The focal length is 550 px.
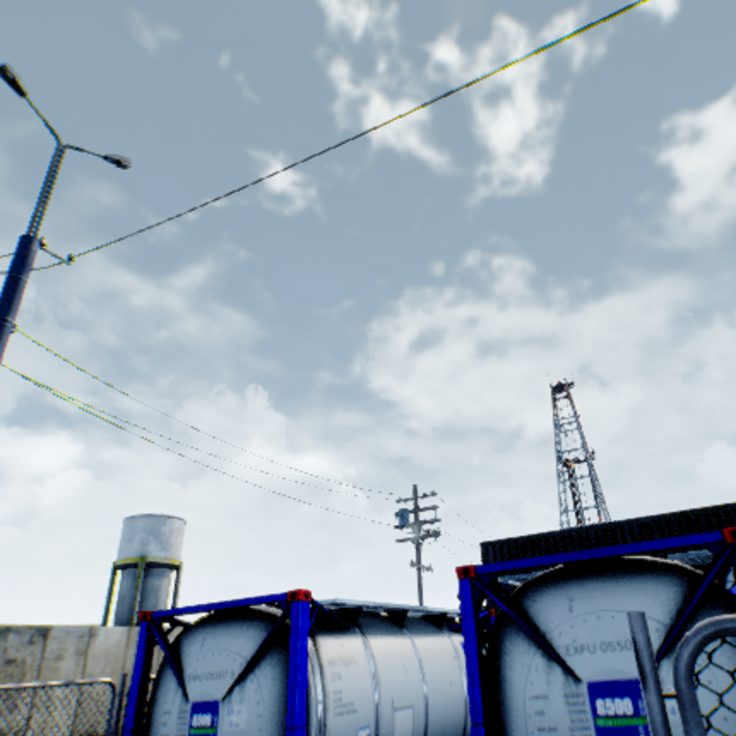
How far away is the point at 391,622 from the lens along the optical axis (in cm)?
951

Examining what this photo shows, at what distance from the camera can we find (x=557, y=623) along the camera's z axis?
530cm

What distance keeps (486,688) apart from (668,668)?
1.85 metres

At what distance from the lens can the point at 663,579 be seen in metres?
5.00

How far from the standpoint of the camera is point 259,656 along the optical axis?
7.11 metres

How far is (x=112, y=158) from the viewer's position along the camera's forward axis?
32.9ft

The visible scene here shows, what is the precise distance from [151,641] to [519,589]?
562 centimetres

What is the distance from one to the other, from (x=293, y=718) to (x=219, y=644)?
5.39ft

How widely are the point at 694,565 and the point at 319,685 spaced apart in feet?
16.1

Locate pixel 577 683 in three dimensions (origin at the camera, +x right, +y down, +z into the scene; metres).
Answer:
(2.01, 3.02, 4.90)

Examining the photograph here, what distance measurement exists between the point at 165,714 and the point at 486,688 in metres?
4.60

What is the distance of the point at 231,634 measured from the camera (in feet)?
24.8

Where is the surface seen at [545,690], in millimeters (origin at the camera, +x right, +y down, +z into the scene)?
(1752, 3172, 5070)

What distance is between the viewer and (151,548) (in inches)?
1551

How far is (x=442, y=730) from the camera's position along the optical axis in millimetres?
9085

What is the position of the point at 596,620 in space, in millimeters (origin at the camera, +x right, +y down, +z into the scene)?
(2275, 2515, 5088)

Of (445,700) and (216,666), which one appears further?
(445,700)

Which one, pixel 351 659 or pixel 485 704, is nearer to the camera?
pixel 485 704

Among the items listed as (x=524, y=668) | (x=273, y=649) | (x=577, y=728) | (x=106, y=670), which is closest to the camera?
(x=577, y=728)

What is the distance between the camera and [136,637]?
17654 mm

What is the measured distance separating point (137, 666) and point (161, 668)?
324 mm

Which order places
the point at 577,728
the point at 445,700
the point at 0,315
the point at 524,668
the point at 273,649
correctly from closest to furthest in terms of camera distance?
the point at 577,728 → the point at 524,668 → the point at 273,649 → the point at 0,315 → the point at 445,700

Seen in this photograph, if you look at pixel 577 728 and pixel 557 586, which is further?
pixel 557 586
